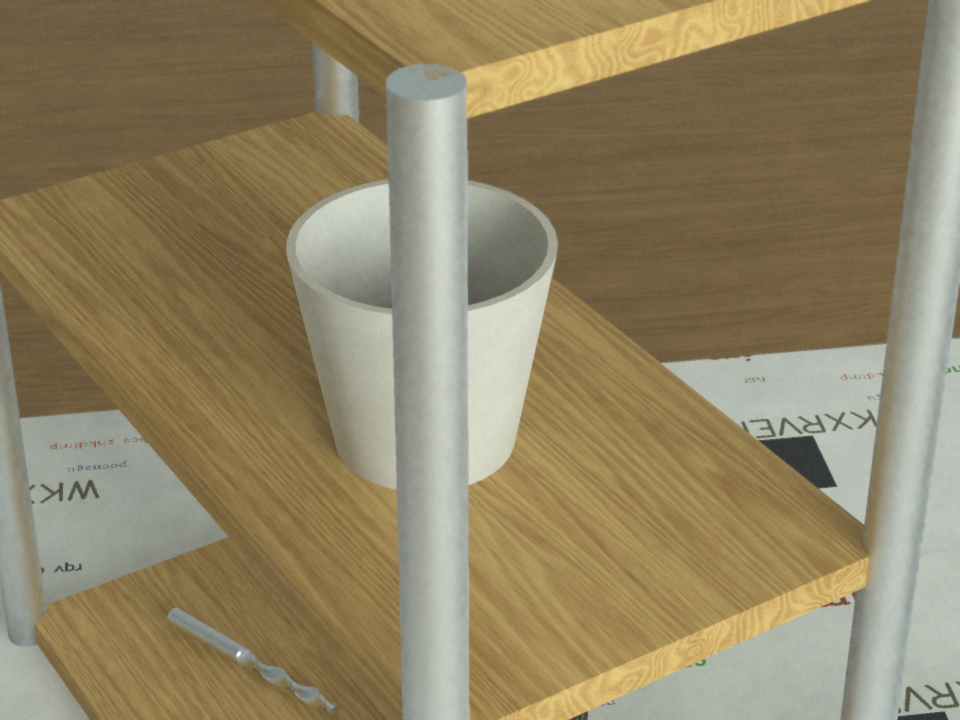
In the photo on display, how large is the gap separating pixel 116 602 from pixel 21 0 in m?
2.543

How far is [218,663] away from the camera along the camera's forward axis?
0.957 m

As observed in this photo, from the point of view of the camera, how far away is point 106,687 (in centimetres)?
94.5

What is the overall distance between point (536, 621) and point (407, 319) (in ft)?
0.537

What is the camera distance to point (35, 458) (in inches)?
43.45

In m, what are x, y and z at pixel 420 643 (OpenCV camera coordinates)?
(-0.016, 0.076, 0.586)

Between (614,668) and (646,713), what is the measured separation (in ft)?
1.020

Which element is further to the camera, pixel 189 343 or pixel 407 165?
pixel 189 343

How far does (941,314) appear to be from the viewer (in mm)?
635

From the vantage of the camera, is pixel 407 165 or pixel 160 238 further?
pixel 160 238

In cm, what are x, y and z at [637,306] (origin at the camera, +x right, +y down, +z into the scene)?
(19.0, -6.5, 265.4)

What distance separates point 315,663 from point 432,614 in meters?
0.388

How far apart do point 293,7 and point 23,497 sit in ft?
1.456

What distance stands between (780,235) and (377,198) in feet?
6.911

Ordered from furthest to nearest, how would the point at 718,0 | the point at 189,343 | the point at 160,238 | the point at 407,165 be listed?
1. the point at 160,238
2. the point at 189,343
3. the point at 718,0
4. the point at 407,165

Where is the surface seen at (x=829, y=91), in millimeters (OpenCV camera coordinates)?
(498, -382, 3129)

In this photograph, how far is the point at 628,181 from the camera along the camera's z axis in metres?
2.911

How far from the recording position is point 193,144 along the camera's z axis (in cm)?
299.7

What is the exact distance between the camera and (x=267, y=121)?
120.20 inches

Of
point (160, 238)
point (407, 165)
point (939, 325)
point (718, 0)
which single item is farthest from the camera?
point (160, 238)

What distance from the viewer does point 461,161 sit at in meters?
0.510

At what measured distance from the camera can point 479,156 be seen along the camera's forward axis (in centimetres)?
296.9
